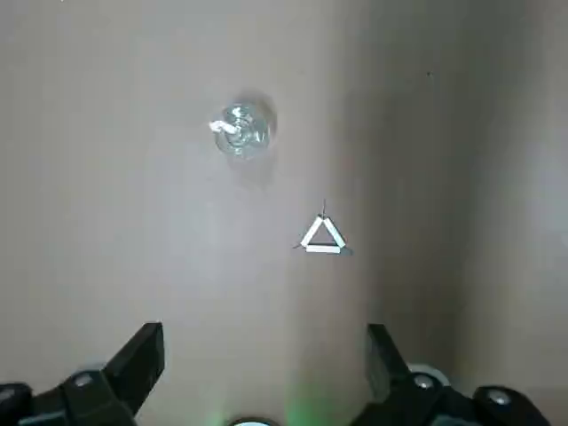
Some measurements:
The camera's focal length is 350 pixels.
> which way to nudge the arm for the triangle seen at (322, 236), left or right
right
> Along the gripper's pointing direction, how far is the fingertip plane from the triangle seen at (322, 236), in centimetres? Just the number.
42.1
